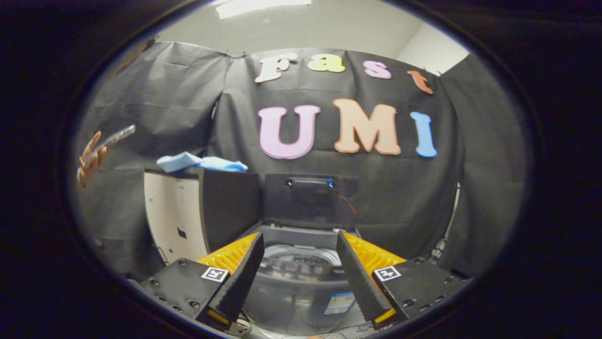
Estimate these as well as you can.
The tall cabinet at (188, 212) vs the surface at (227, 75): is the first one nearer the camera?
Yes.
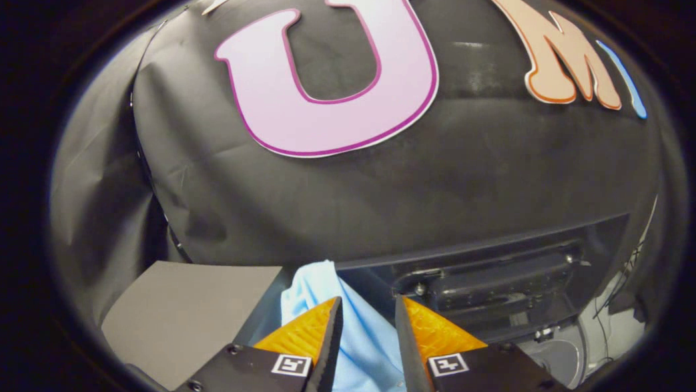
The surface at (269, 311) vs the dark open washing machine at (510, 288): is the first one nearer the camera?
No.
